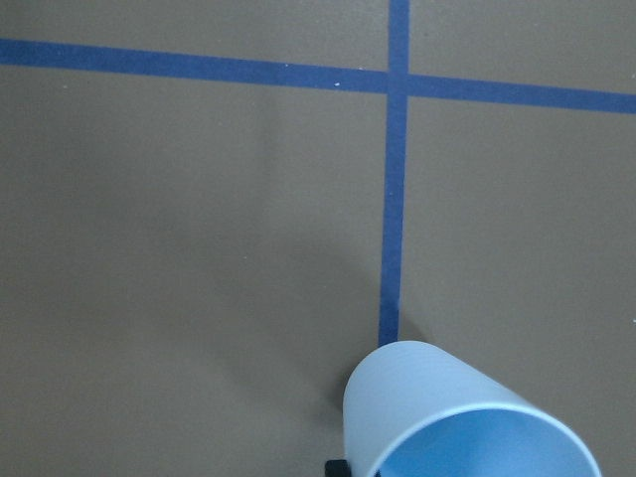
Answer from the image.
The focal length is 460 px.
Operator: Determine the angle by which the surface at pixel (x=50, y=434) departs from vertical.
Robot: Around 90 degrees.
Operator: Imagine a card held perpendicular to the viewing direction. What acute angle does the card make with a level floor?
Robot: Around 12 degrees.
